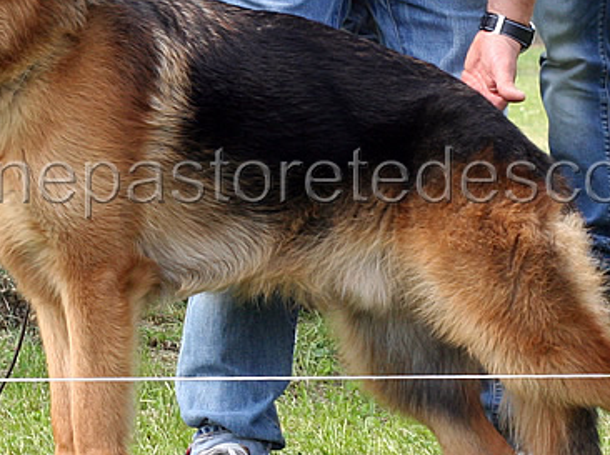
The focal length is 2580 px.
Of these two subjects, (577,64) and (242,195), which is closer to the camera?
(242,195)

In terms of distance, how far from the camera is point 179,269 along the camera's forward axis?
6.79 m

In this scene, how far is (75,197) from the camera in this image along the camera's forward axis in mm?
6343

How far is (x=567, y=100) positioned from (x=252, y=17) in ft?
14.7

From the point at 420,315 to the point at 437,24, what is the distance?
1.01 metres

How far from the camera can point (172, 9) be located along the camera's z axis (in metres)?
7.08

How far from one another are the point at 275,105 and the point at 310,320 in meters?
4.52

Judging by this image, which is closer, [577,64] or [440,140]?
[440,140]

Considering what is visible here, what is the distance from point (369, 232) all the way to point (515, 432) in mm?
815

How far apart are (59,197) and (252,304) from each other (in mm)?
1125

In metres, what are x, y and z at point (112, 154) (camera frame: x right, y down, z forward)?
(-0.48, -0.18, 6.49)

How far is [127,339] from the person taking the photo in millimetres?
6513

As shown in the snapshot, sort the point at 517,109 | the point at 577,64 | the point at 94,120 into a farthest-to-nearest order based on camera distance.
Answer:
the point at 517,109 > the point at 577,64 > the point at 94,120

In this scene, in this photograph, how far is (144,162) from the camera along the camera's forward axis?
6568 mm

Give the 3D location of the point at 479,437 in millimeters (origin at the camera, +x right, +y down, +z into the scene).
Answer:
(487, 587, 7246)

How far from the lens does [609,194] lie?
1132 cm

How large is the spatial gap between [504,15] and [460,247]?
1.21 metres

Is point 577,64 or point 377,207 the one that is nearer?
point 377,207

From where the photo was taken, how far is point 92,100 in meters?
6.53

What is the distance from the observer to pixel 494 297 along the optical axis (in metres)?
6.58

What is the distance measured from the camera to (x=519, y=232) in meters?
6.56

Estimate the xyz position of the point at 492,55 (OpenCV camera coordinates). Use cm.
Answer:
(54, -49, 739)

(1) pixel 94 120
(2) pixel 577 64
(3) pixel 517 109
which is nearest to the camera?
(1) pixel 94 120
